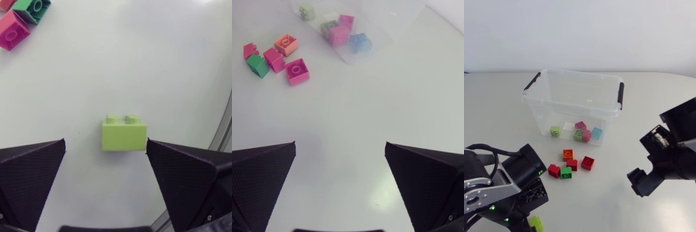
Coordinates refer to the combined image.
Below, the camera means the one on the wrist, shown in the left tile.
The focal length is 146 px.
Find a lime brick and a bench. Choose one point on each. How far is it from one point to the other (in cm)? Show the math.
Lime brick: pixel (124, 134), depth ≈ 9.7 cm
Bench: pixel (98, 64), depth ≈ 12.9 cm
Difference in the image plane ≈ 6.0 cm
Depth difference = 12.9 - 9.7 = 3.2 cm
Straight-line distance = √(difference in the image plane² + depth difference²) = √(6.0² + 3.2²) = 6.8 cm
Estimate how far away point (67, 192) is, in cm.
13.2
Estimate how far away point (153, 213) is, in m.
0.13
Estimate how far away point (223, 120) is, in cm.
12.6
